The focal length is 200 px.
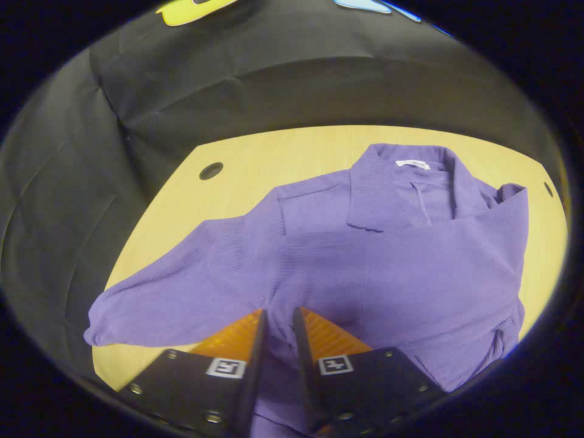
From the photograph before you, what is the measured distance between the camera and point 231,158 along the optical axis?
41.0 cm

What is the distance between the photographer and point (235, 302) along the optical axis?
186 millimetres

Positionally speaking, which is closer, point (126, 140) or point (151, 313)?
point (151, 313)

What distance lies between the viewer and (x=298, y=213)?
254mm

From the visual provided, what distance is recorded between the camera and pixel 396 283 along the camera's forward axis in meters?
0.163

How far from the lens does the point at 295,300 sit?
17.1cm

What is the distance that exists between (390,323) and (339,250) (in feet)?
0.327

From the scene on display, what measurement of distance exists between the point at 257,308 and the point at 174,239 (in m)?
0.211

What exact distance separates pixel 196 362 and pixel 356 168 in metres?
0.288

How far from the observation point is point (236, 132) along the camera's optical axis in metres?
0.524

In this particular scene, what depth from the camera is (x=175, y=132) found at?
0.569m

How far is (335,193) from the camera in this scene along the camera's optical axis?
264 mm

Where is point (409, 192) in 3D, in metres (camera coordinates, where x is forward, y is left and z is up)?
(0.239, -0.168, 0.043)

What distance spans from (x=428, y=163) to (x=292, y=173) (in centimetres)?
23.6

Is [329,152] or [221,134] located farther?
[221,134]

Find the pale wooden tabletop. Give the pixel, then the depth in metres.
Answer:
[265,164], 0.358 metres

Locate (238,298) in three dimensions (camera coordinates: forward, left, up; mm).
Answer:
(187, 56, -98)

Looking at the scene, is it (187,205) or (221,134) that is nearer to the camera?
(187,205)
